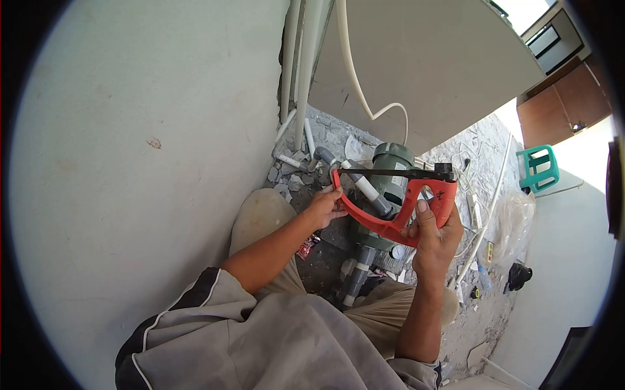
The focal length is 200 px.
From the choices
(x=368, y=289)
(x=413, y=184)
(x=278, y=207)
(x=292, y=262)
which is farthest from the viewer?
(x=368, y=289)

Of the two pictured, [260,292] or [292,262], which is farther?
[292,262]

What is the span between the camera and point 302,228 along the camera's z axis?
44.7cm

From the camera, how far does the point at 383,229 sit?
38.3 centimetres

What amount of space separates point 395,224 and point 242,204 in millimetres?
450

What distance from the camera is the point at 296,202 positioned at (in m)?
0.820

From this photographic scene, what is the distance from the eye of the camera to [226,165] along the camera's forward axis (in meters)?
0.357

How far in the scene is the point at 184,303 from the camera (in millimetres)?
208

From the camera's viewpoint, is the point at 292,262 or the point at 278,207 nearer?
the point at 292,262

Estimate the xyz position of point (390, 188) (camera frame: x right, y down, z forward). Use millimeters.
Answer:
(236, 2, 603)

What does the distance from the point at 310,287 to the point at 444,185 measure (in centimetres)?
70.7

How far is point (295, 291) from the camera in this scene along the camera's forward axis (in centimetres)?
48.0

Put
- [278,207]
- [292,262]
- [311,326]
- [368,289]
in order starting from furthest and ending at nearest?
[368,289], [278,207], [292,262], [311,326]

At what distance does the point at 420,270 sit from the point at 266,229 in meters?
0.420

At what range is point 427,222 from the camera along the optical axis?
9.67 inches

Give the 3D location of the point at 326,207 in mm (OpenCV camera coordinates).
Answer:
(26, 47, 489)

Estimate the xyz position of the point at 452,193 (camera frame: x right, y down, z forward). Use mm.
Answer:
(188, 7, 229)

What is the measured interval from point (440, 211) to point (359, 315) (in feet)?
1.198

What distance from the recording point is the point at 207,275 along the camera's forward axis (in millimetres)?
274

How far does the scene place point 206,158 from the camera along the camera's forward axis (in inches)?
10.66

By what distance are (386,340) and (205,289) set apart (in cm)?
40.1

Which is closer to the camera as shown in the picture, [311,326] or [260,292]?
[311,326]

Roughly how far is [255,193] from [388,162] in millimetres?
449
